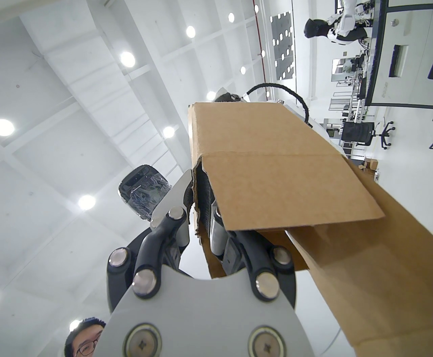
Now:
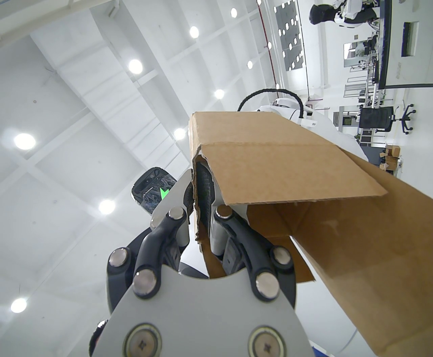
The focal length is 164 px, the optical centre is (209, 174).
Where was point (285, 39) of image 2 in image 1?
[278, 49]
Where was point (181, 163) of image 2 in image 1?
[169, 162]
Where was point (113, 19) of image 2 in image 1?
[109, 9]
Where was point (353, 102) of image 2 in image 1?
[337, 115]
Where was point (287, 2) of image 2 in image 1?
[283, 14]
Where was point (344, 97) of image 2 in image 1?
[329, 110]
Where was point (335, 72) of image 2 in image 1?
[322, 85]
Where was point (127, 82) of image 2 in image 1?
[118, 75]
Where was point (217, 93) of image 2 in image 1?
[209, 95]
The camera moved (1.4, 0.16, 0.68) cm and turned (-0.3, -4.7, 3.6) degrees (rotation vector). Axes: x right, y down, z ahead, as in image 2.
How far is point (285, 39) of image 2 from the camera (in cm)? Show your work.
In image 1: (278, 49)
Lens distortion: too large to triangulate
Estimated depth ~ 607.5 cm
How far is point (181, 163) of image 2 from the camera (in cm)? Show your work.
In image 1: (169, 162)
Lens distortion: small
Without the rotation = (169, 162) rotated by (0.3, 4.7, -3.6) degrees = (182, 163)
Shift in x = 182 - 181 = 1 px, too small to triangulate
Estimated depth ~ 424.8 cm
